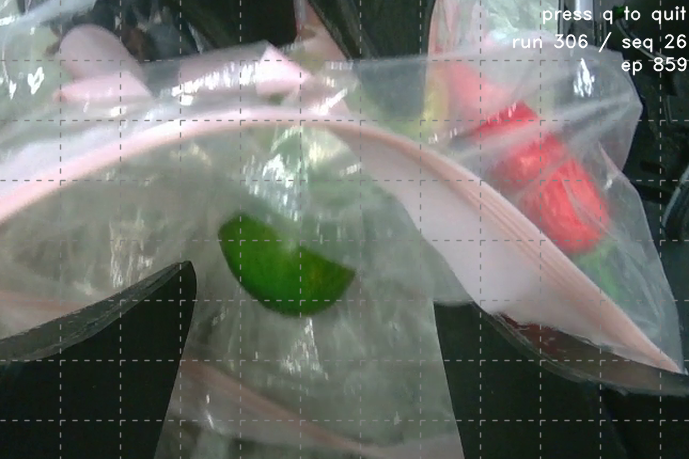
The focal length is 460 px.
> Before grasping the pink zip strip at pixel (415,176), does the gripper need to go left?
no
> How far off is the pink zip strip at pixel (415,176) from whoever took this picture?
approx. 9.7 cm
